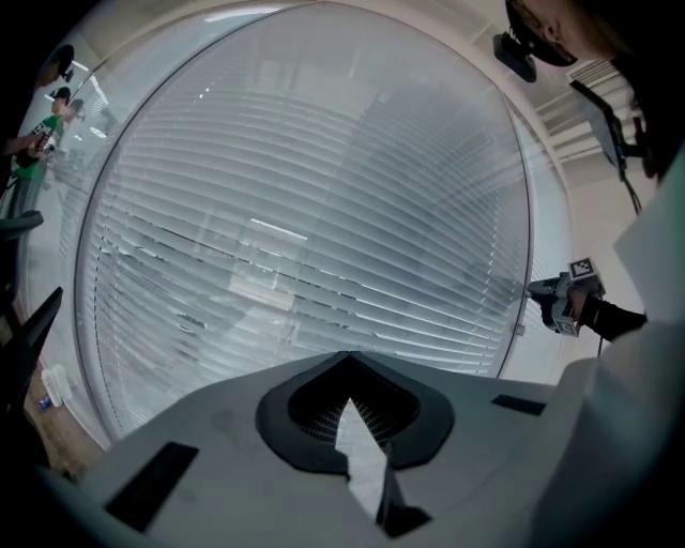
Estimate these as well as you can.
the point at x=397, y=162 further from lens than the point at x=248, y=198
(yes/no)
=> Yes.
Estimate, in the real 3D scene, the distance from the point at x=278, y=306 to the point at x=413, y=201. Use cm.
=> 26.0 centimetres.
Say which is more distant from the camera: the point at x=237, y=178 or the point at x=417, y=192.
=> The point at x=417, y=192.
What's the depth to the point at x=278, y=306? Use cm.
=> 20.1 centimetres.
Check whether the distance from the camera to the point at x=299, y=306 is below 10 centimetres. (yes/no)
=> No.
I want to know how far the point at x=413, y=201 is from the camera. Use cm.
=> 24.0 centimetres.
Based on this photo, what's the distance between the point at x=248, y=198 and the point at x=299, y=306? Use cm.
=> 16.2 centimetres.
